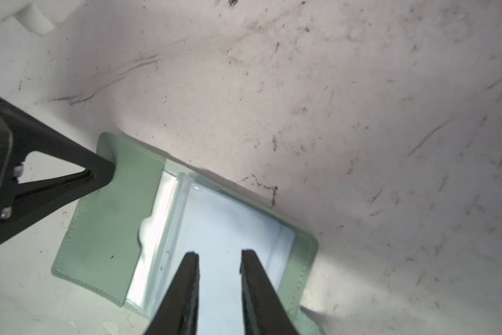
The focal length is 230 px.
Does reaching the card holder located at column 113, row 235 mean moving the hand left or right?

left

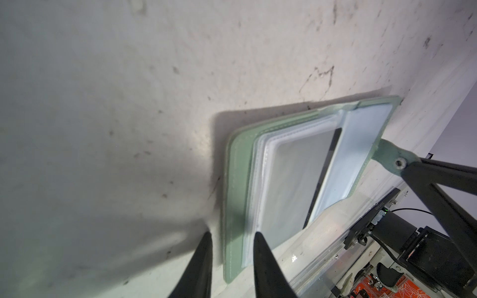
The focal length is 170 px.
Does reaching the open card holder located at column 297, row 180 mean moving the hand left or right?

right

